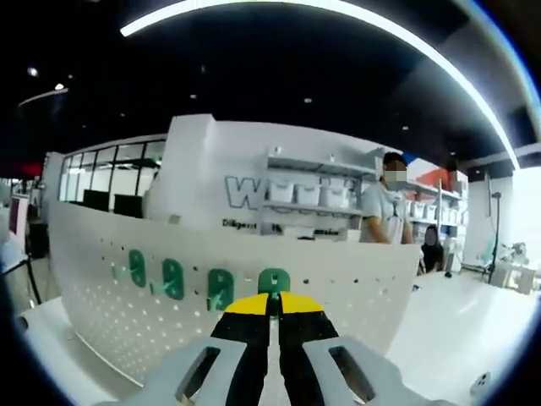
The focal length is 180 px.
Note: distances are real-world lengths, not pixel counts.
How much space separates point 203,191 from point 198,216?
0.386 metres

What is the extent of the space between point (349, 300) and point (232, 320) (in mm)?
132

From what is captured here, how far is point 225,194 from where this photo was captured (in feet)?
8.682

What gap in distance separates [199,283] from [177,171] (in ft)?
8.938

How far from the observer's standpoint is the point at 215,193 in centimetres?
264.1

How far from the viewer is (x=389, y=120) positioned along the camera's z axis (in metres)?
2.070

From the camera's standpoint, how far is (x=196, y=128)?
95.57 inches

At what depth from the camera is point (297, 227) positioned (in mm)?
2483

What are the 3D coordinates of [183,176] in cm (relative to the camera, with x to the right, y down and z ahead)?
(-134.1, -49.7, 240.3)

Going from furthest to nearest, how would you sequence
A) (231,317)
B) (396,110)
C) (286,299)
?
1. (396,110)
2. (286,299)
3. (231,317)

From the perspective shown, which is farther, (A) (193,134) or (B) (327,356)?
(A) (193,134)

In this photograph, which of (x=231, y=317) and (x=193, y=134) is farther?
(x=193, y=134)

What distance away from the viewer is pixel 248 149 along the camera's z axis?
8.739 ft

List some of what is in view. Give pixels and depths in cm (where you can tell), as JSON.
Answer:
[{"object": "plate", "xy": [101, 296]}, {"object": "table", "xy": [456, 321]}, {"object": "person", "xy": [385, 211], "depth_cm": 121.1}]

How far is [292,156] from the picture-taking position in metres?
2.078

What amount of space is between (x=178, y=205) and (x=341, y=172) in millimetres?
2446

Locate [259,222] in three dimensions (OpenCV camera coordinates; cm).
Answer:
(-18.4, 15.2, 221.8)

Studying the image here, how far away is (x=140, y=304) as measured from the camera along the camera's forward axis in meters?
0.149
